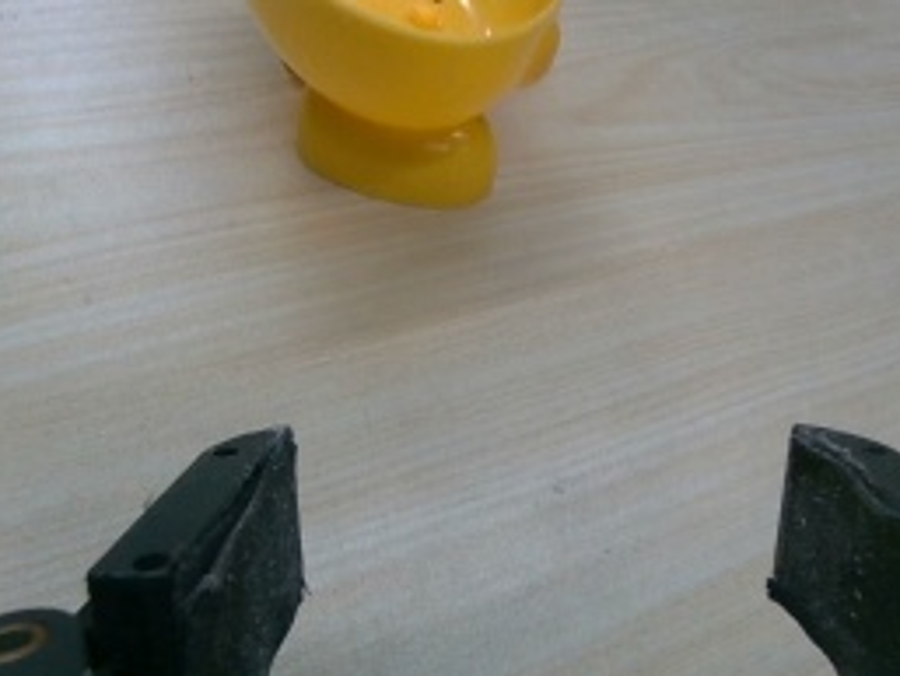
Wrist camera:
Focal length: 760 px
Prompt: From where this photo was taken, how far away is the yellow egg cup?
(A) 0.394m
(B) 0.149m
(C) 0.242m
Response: B

